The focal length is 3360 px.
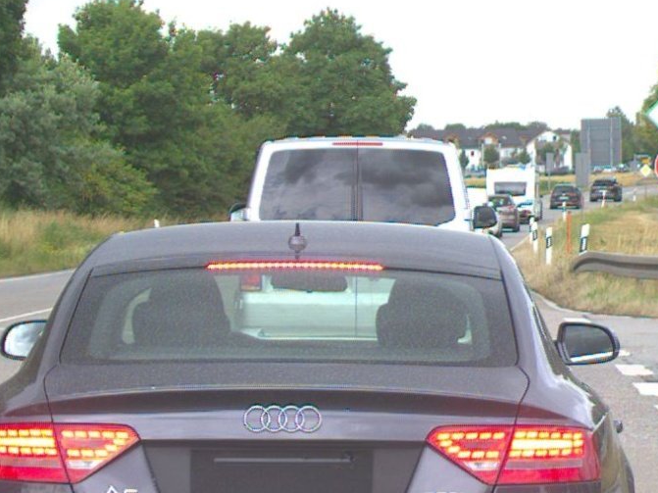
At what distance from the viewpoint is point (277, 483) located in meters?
8.16

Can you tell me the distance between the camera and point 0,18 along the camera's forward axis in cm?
7211

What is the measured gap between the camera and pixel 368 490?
26.6 feet

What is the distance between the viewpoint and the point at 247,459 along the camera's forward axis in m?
8.06

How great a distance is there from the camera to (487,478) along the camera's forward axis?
8103mm

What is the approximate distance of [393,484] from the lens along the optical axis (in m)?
8.11

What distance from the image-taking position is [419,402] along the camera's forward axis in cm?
812
